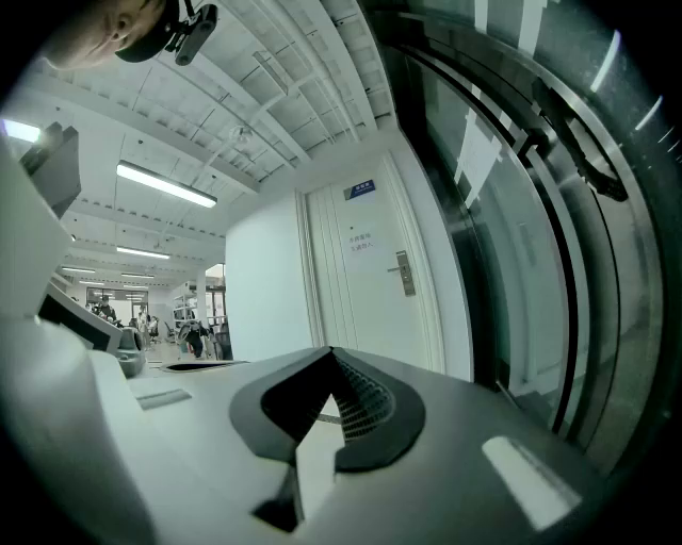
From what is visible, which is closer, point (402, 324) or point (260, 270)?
point (402, 324)

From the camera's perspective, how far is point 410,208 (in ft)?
3.62

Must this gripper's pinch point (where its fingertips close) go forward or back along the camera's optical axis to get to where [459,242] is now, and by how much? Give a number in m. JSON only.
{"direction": "forward", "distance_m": 0.784}

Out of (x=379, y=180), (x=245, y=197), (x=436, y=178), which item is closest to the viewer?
(x=436, y=178)

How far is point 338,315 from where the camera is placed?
1.34 metres

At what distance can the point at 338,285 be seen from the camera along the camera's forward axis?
1.37 m

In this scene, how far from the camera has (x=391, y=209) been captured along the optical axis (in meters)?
1.21

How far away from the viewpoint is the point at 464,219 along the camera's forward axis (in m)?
0.88

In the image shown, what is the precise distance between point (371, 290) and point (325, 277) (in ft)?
1.40

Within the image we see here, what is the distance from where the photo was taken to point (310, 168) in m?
1.57

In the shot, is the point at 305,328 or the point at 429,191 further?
the point at 305,328

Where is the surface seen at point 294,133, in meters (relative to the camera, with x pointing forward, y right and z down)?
(1.369, -0.472, -1.427)

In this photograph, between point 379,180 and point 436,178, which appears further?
point 379,180

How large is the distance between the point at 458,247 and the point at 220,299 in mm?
3785

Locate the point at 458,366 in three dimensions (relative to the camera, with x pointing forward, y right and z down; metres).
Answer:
(0.871, 0.831, 0.684)

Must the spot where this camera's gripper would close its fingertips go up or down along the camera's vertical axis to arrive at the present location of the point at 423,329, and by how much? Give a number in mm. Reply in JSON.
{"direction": "down", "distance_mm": 384}

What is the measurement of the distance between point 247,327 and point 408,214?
2144 millimetres

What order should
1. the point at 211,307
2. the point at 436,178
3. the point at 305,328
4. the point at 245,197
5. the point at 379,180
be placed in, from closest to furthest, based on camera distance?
1. the point at 436,178
2. the point at 379,180
3. the point at 305,328
4. the point at 245,197
5. the point at 211,307

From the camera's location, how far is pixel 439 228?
1022 mm

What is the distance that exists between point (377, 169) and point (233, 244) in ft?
6.85

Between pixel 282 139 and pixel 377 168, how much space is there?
984mm

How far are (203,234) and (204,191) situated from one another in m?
1.50

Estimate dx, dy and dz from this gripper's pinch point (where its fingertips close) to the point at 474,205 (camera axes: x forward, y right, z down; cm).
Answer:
(60.8, 76.5, -40.7)

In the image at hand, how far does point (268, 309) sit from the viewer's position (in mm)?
1664

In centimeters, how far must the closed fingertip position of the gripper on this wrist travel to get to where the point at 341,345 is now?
135.1

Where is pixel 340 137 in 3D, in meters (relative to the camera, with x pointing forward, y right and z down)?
(1.454, 0.010, -1.414)

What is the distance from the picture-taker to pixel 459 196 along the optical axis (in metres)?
0.84
